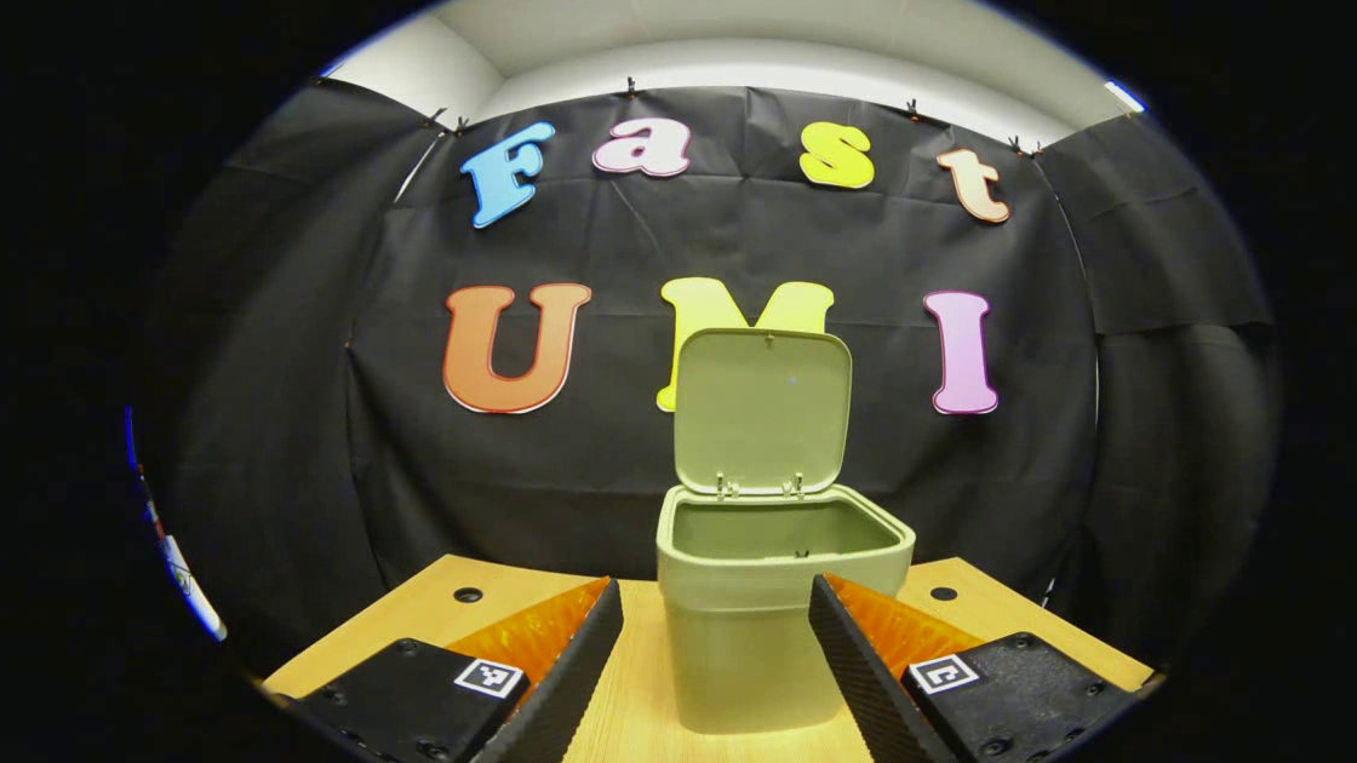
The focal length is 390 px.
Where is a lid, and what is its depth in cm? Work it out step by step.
Pixel: (760, 422)
Edge pixels: (675, 408), (847, 417)
Size in the image = √((847 − 675)² + (417 − 408)²) = 172 px
Real size ≈ 18.1 cm
Distance = focal length × real size / size in the image = 390 × 18.1 / 172 = 41.0 cm
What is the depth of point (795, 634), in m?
0.23
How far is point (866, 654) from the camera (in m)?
0.08
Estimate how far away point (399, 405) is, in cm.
57.0
